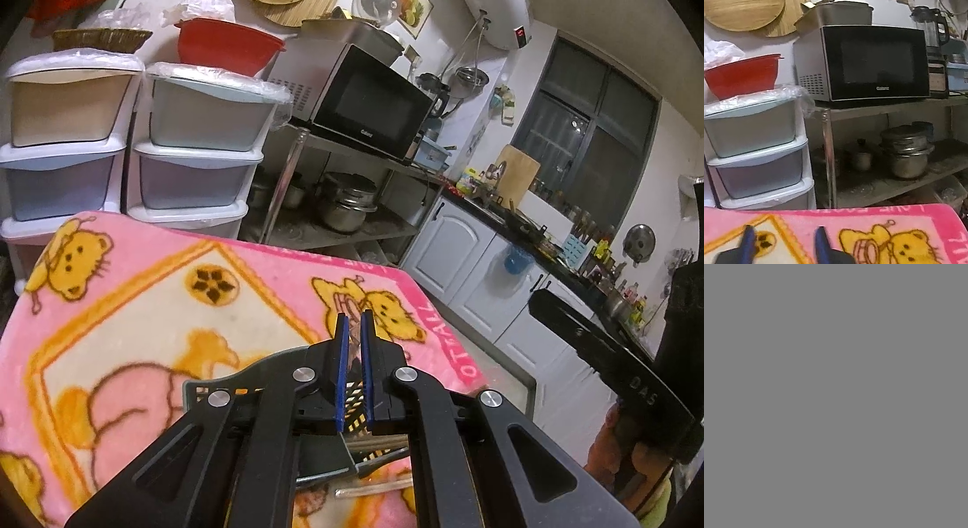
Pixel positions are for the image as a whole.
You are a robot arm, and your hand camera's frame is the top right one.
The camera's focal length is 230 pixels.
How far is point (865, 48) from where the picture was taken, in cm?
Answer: ~76.1 cm
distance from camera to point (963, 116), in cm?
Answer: ~149.0 cm
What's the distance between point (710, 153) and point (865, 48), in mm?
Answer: ~624 mm
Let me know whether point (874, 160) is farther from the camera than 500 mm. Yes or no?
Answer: Yes
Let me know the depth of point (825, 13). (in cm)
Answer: ~74.3 cm
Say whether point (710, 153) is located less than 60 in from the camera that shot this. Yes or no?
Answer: Yes
